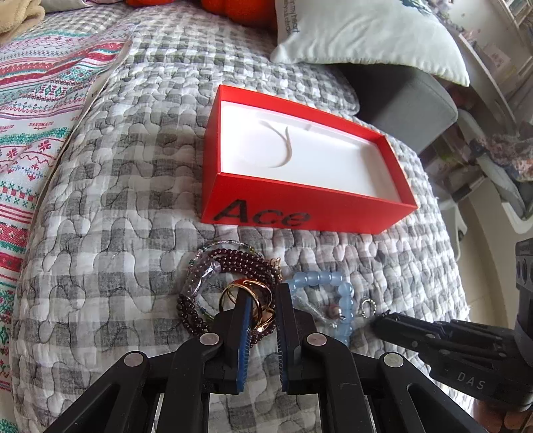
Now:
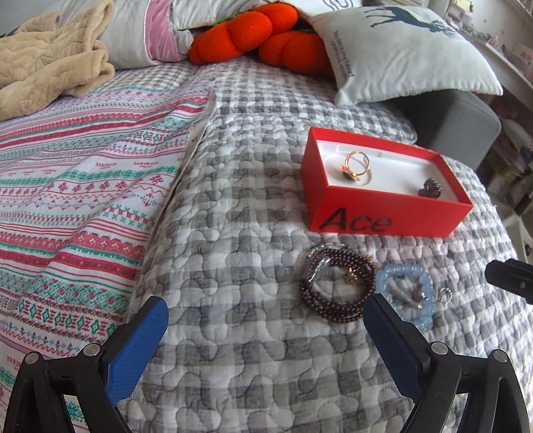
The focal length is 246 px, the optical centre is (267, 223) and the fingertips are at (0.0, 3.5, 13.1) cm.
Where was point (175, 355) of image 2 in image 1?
[52, 380]
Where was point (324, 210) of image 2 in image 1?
[216, 200]
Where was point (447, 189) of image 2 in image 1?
[385, 174]
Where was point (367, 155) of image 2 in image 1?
[289, 128]
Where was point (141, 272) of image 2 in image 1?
[22, 265]
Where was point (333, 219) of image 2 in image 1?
[230, 211]
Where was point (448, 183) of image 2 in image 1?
[387, 167]
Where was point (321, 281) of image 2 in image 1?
[208, 293]
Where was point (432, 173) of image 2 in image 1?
[370, 155]
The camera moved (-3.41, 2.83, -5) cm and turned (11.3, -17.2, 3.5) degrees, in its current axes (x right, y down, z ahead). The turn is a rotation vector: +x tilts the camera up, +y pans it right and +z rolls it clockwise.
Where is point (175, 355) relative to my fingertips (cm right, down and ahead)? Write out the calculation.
In image 1: (52, 380)
Lens distortion: too large to triangulate
Depth ≈ 14.2 cm
Right of the camera ≈ -6.3 cm
Down from the camera ≈ 9.1 cm
Offset = (right, down, depth) − fingertips = (-6.3, 9.1, 14.2) − (0.0, 3.5, 13.1) = (-6.3, 5.6, 1.1) cm
Between the fingers? no
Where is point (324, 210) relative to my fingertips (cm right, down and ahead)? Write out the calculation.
In image 1: (216, 200)
Lens distortion: small
With the camera's turn undone = (216, 200) rotated by (-11.3, 17.2, -3.5) degrees = (291, 250)
Disparity in y = 250 − 210 = 40 px
Pixels from centre = 250 − 223 = 27 px
Depth = (focal length × move down − pixels from centre × move ahead) ÷ disparity = (246 × 2.83 − 27 × (-5)) ÷ 40 = (696.18 − (-135)) ÷ 40 = 831.18 ÷ 40 = 20.8 cm
Right of the camera = (x − centre x) × depth ÷ focal length = (324 − 267) × 20.8 ÷ 246 = 4.8 cm
Down from the camera = (y − centre y) × depth ÷ focal length = (210 − 223) × 20.8 ÷ 246 = -1.1 cm
Offset = (right, down, depth) − fingertips = (4.8, -1.1, 20.8) − (0.0, 3.5, 13.1) = (4.8, -4.6, 7.7) cm
Between the fingers? no
